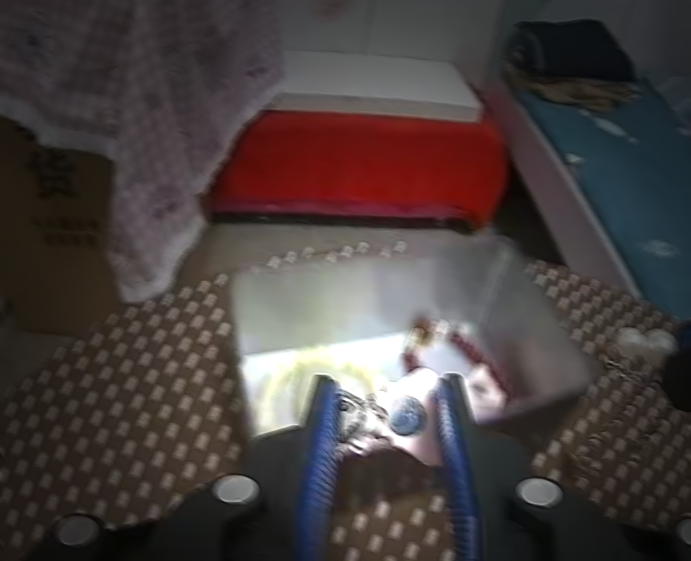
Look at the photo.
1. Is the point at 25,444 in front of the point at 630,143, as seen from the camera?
yes
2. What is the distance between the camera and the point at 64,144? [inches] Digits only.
26.9
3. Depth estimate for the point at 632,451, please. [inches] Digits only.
10.0
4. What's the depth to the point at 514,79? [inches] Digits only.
52.4
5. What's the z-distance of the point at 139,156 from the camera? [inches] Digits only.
27.3
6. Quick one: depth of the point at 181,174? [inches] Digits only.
30.9
